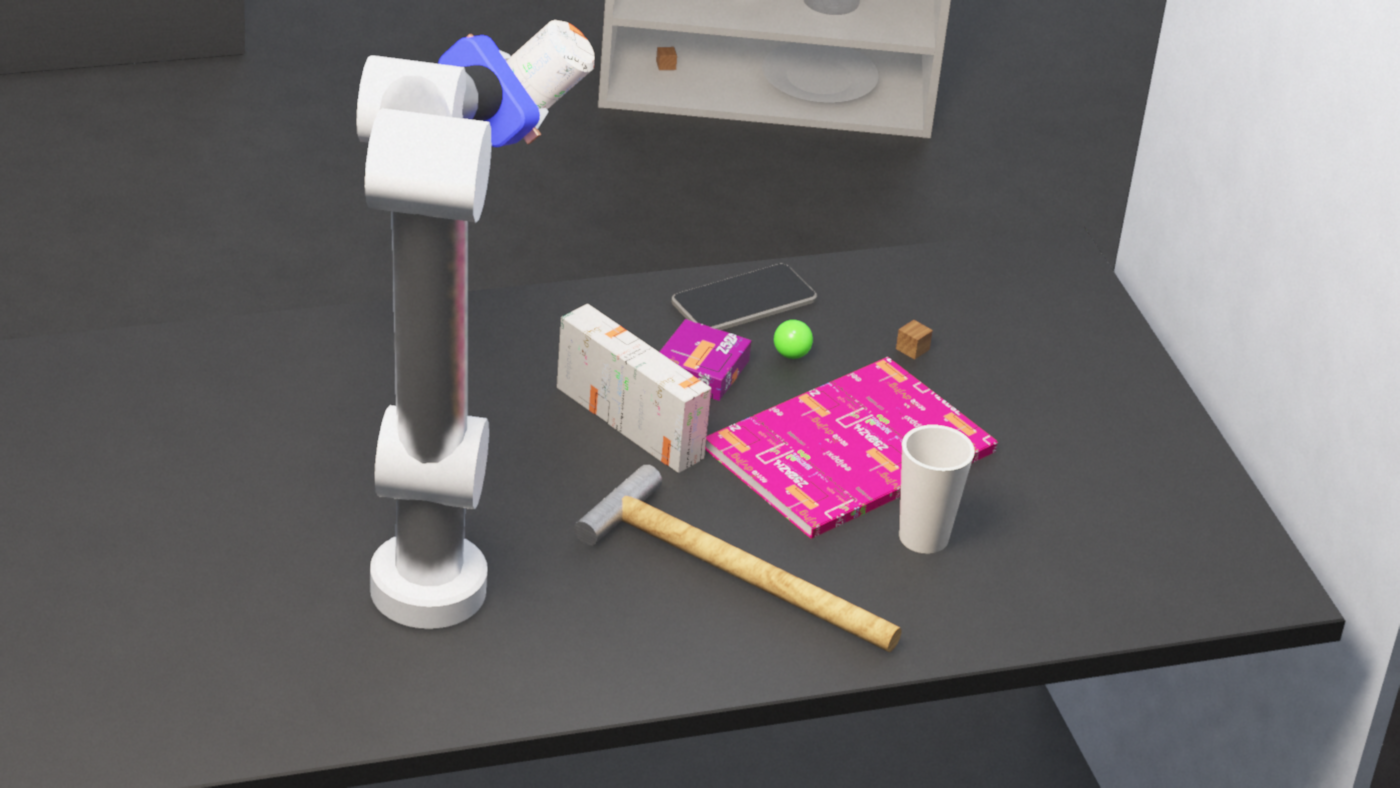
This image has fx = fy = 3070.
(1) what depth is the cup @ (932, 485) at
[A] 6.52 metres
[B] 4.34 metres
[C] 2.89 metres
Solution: C
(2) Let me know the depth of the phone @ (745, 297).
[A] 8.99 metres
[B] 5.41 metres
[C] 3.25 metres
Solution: C
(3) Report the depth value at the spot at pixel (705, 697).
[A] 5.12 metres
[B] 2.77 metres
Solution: B
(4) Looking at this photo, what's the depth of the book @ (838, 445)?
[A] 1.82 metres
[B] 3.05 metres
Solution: B
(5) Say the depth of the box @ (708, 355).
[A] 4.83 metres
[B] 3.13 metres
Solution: B
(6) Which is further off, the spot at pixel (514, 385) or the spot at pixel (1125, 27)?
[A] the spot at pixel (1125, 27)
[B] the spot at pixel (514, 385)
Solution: A
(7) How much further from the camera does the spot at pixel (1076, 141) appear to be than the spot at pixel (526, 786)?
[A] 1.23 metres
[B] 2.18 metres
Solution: A
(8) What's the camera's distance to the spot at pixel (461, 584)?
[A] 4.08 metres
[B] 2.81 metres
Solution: B
